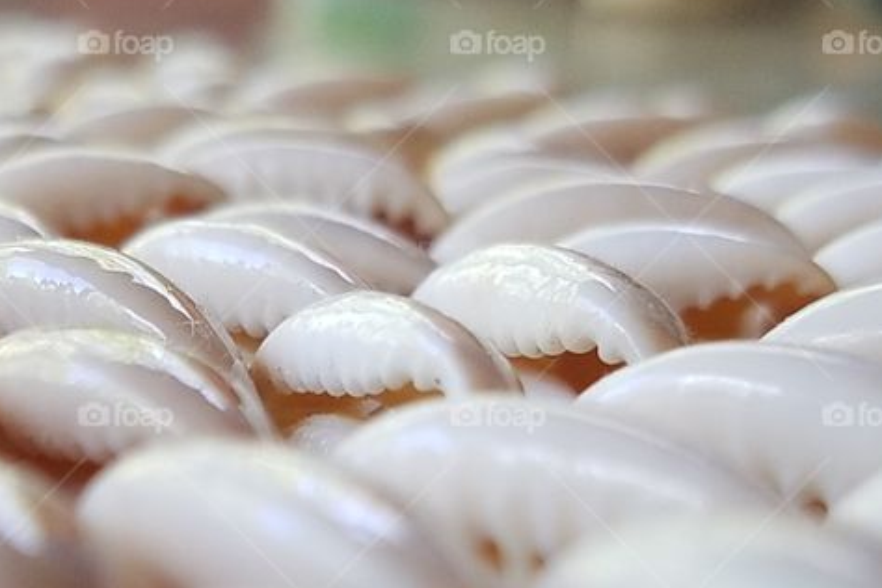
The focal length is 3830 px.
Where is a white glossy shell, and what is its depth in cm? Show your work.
Pixel: (531, 473)
Edges: (335, 458), (773, 497)
Apparent size = √((773 - 335)² + (497 - 458)²) = 440 px
True size ≈ 1.9 cm
Distance from the camera = focal length × true size / apparent size = 3830 × 1.9 / 440 = 16.5 cm
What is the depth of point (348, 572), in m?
0.161
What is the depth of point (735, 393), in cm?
17.6
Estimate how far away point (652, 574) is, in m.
0.161
